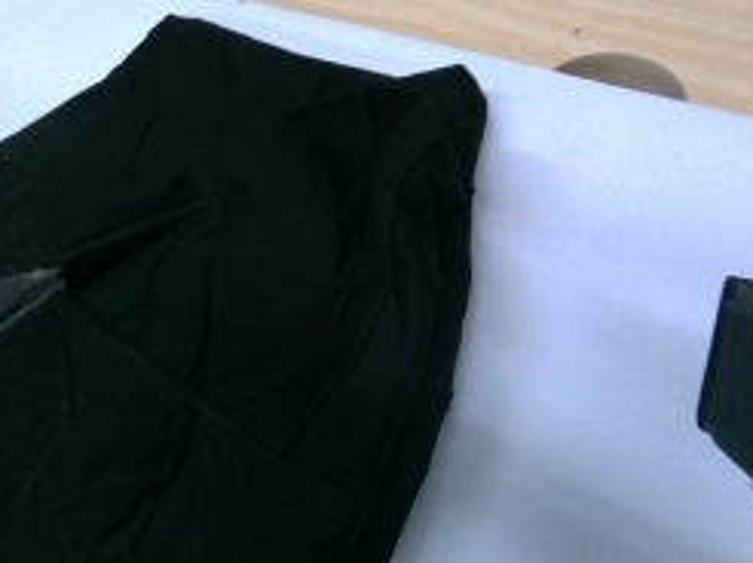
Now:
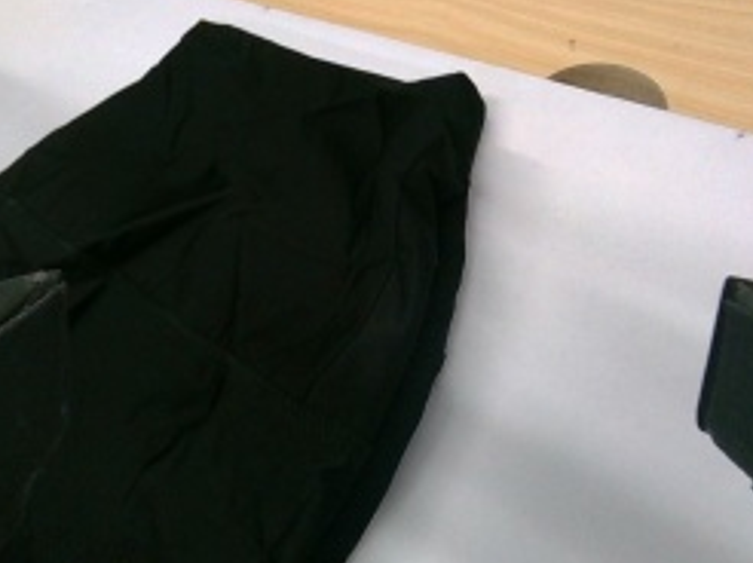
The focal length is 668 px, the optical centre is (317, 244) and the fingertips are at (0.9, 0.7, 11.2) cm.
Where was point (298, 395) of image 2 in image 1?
[281, 449]
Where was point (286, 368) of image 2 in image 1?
[267, 415]
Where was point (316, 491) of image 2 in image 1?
out of view
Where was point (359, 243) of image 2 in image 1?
[350, 261]
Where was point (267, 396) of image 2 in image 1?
[245, 450]
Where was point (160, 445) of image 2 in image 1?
[120, 509]
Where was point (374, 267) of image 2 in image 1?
[369, 289]
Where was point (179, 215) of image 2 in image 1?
[141, 234]
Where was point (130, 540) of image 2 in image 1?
out of view
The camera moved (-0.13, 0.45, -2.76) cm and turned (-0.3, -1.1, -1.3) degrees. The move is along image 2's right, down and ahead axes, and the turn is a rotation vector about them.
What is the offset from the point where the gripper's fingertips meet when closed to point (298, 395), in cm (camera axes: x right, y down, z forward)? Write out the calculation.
Match in image 1: (281, 449)
Lens distortion: small
Corrected for the turn = (281, 449) rotated by (0.3, 1.1, 1.3) degrees = (289, 444)
Disparity in y = 444 - 395 = 49 px
Pixels from centre = 444 - 244 = 200 px
Depth = (focal length · move down - pixels from centre · move ahead) / disparity = (668 · 0.45 - 200 · (-2.76)) / 49 = (300.6 - (-552)) / 49 = 852.6 / 49 = 17.4 cm
Right of the camera = (x - centre x) · depth / focal length = (298 - 317) · 17.4 / 668 = -0.5 cm
Down from the camera = (y - centre y) · depth / focal length = (395 - 244) · 17.4 / 668 = 3.9 cm
From the fingertips = (right, down, depth) - fingertips = (-0.5, 3.9, 17.4) - (0.9, 0.7, 11.2) = (-1.4, 3.2, 6.2) cm
Between the fingers? no
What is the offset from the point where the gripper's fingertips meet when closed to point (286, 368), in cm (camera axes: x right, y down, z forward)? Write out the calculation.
Match in image 1: (267, 415)
Lens distortion: small
Corrected for the turn = (267, 415) rotated by (0.3, 1.1, 1.3) degrees = (276, 410)
Disparity in y = 410 - 368 = 42 px
Pixels from centre = 410 - 244 = 166 px
Depth = (focal length · move down - pixels from centre · move ahead) / disparity = (668 · 0.45 - 166 · (-2.76)) / 42 = (300.6 - (-458.16)) / 42 = 758.76 / 42 = 18.1 cm
Right of the camera = (x - centre x) · depth / focal length = (286 - 317) · 18.1 / 668 = -0.8 cm
Down from the camera = (y - centre y) · depth / focal length = (368 - 244) · 18.1 / 668 = 3.4 cm
From the fingertips = (right, down, depth) - fingertips = (-0.8, 3.4, 18.1) - (0.9, 0.7, 11.2) = (-1.7, 2.7, 6.9) cm
Between the fingers? no
